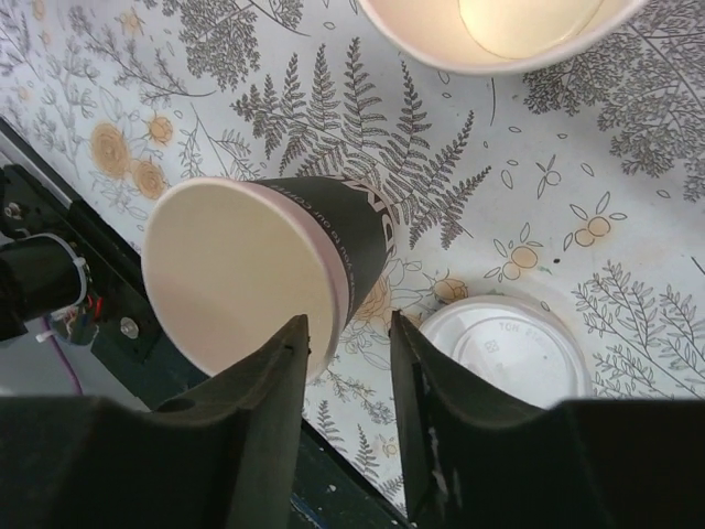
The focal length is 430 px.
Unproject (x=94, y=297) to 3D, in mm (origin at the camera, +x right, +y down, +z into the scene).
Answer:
(-222, 24, 369)

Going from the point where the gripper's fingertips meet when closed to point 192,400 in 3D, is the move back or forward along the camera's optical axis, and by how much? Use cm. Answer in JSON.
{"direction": "back", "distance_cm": 7.2}

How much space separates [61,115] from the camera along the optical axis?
0.328 m

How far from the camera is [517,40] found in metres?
0.189

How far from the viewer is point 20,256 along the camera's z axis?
0.321m

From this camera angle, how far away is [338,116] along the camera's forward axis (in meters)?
0.240

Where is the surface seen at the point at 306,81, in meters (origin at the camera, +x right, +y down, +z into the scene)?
(-0.026, -0.105, 0.241)

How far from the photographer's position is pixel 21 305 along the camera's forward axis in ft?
1.028

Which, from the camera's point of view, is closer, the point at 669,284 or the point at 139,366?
the point at 669,284

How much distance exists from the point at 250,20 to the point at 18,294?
0.832ft

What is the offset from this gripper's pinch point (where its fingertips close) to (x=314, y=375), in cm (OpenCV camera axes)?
(-1.3, 2.1, 1.5)

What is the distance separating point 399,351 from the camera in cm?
12.7

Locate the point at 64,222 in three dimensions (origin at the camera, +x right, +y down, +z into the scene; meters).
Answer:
(-0.242, -0.040, 0.359)

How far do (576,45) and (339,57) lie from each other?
15.7 centimetres

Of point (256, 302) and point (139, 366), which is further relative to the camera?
point (139, 366)

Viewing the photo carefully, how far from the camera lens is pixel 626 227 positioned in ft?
0.655

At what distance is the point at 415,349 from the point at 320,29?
194mm

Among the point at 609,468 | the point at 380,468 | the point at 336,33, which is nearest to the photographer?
the point at 609,468

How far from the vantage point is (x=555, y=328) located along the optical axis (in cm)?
21.1

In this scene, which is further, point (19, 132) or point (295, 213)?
point (19, 132)

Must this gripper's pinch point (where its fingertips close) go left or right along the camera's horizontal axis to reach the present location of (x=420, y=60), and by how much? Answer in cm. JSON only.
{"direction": "right", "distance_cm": 1.9}

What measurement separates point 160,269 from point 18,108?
285 millimetres

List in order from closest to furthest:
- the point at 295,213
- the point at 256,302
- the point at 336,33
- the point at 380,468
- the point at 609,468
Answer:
the point at 609,468 → the point at 295,213 → the point at 256,302 → the point at 336,33 → the point at 380,468

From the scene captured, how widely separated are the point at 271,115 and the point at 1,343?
24.7 cm

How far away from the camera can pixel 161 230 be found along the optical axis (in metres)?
0.171

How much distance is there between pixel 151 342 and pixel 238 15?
0.259 meters

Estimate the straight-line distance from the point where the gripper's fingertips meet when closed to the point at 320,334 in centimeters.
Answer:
1.5
